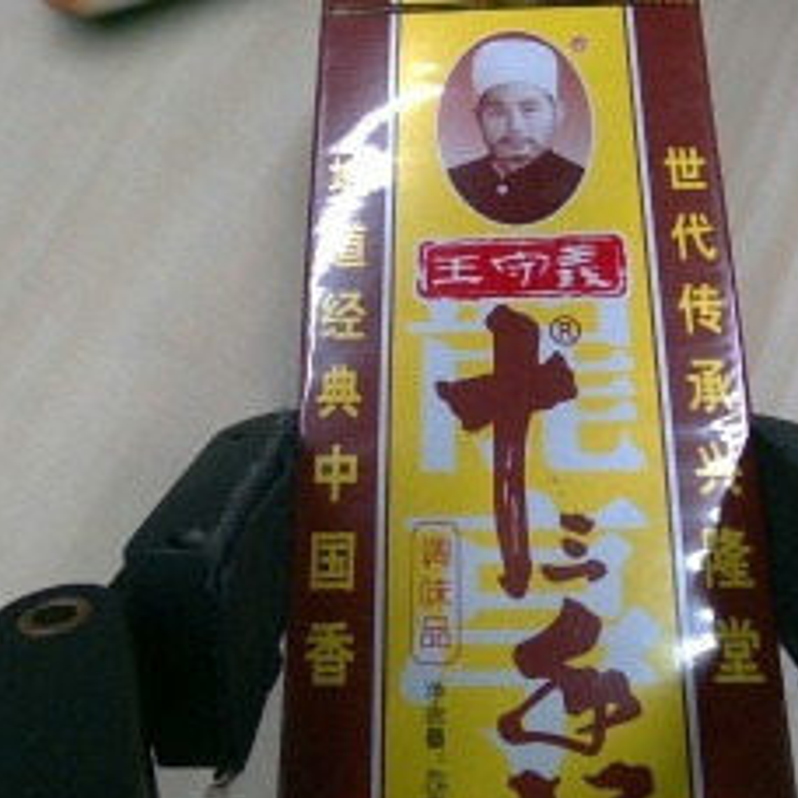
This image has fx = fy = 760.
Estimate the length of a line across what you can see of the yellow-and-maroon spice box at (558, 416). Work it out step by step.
Physical size ≈ 5.0 cm
Endpoints: (302, 416), (747, 416)
Apparent size = 747 - 302 = 445 px
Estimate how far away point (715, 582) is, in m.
0.079
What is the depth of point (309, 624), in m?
0.080
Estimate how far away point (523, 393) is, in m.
0.086
